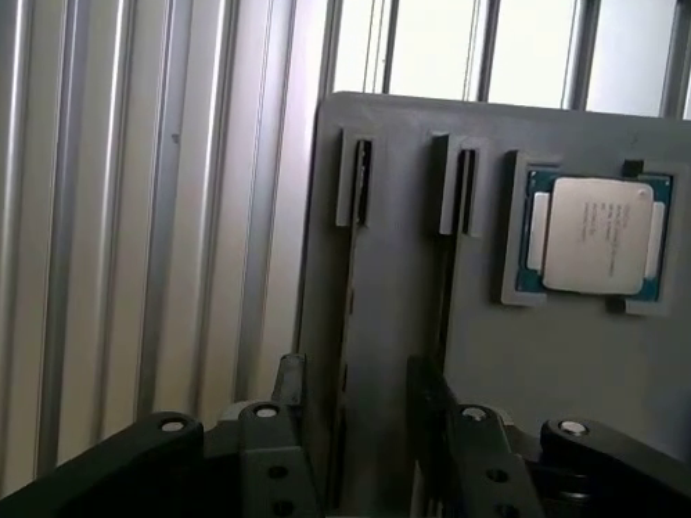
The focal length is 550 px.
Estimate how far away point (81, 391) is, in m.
0.222
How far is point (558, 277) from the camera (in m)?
0.198
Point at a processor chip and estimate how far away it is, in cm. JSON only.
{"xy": [601, 219], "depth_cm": 19.6}
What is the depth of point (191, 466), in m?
0.096
